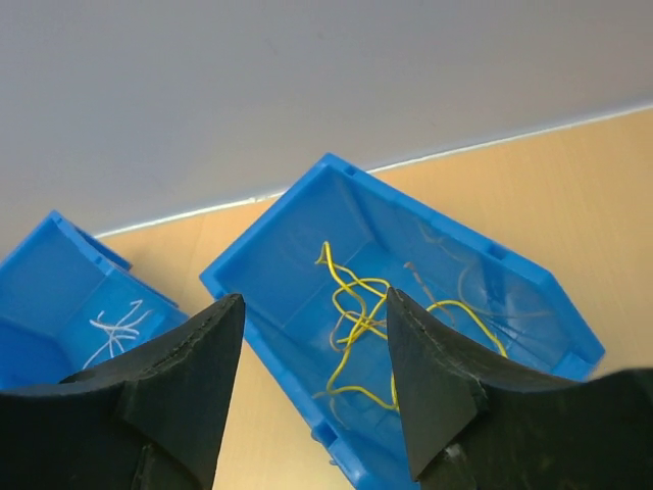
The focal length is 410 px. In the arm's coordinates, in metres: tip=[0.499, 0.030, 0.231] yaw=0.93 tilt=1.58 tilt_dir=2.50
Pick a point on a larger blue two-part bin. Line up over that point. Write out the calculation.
Larger blue two-part bin: at (378, 229)
Where the gripper would land: (433, 440)
Offset right in the image ~ -0.011 m
Offset up in the image ~ 0.167 m
Image right, in the arm's axes = (cos(yaw), sin(yaw)) = (cos(0.93), sin(0.93)) = (0.598, 0.802)
Image up, in the arm's axes = (-sin(yaw), cos(yaw)) = (-0.802, 0.598)
Move = offset right * image right + offset up * image up = -0.011 * (0.598, 0.802) + 0.167 * (-0.802, 0.598) = (-0.141, 0.091) m
New position = tip + move = (0.499, 0.030) + (-0.141, 0.091) = (0.358, 0.121) m
Length of the move = sqrt((-0.141)**2 + 0.091**2) = 0.168 m
Lined up to begin with (within 0.02 m)? 0.168 >= 0.02, so no
